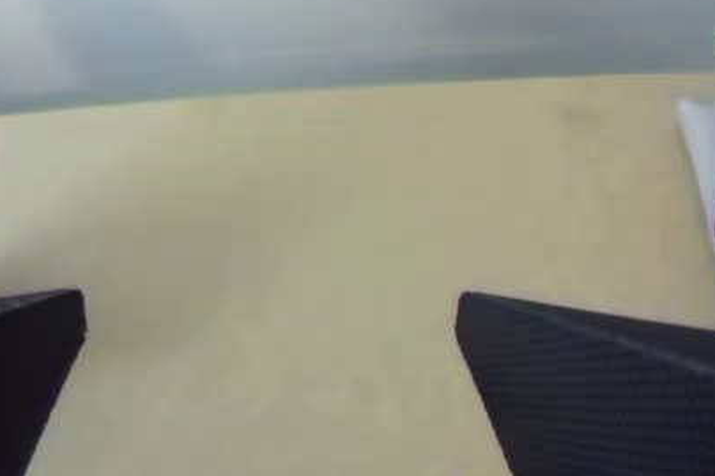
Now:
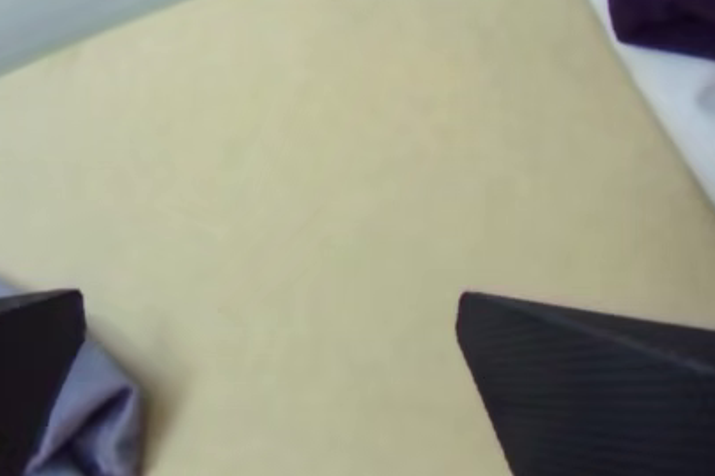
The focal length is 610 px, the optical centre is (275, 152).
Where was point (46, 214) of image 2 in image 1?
[183, 259]
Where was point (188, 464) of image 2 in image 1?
out of view
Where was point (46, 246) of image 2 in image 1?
[180, 289]
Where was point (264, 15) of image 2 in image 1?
[418, 126]
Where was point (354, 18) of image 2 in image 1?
[501, 154]
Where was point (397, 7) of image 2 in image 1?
[539, 154]
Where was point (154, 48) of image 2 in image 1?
[307, 126]
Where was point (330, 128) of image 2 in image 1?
[469, 251]
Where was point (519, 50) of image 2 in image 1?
[634, 221]
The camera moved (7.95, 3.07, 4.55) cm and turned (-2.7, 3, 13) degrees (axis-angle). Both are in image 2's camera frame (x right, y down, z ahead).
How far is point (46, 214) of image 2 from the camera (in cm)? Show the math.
Match in image 1: (183, 259)
Lens distortion: too large to triangulate
Estimated depth ≈ 38.3 cm
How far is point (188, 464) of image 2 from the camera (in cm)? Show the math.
Match in image 1: out of view, so can't triangulate
Estimated depth ≈ 24.8 cm
